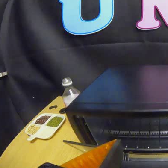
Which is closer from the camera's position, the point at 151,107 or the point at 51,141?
the point at 151,107

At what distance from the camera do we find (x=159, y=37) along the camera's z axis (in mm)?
561

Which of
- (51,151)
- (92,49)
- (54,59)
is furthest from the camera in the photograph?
(54,59)

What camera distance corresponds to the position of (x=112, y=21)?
0.62 meters

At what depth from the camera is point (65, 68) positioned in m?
0.83

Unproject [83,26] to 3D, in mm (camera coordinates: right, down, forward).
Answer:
(-35, -334, 693)

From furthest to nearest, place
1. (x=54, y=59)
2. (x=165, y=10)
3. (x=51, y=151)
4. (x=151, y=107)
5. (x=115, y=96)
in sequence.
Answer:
(x=54, y=59) > (x=165, y=10) > (x=51, y=151) > (x=115, y=96) > (x=151, y=107)

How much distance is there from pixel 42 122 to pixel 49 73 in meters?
0.45

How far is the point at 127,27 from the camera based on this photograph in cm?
60.6

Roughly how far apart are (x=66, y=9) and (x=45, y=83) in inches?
20.30

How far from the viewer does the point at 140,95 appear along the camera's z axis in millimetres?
199

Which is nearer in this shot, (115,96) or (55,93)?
(115,96)

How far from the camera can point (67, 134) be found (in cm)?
41.3

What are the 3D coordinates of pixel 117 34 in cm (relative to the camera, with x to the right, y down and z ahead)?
(14.3, -27.8, 64.0)

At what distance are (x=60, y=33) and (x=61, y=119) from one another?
1.739 feet

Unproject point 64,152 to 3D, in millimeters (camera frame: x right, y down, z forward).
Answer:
(-78, 204, 344)

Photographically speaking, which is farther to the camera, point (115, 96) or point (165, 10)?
point (165, 10)

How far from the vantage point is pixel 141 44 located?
0.61 m

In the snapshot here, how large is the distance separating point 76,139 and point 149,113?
28.7cm

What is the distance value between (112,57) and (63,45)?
0.981 ft

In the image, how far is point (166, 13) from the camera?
1.644 feet

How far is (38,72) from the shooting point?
904 mm

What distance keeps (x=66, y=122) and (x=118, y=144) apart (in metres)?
0.37
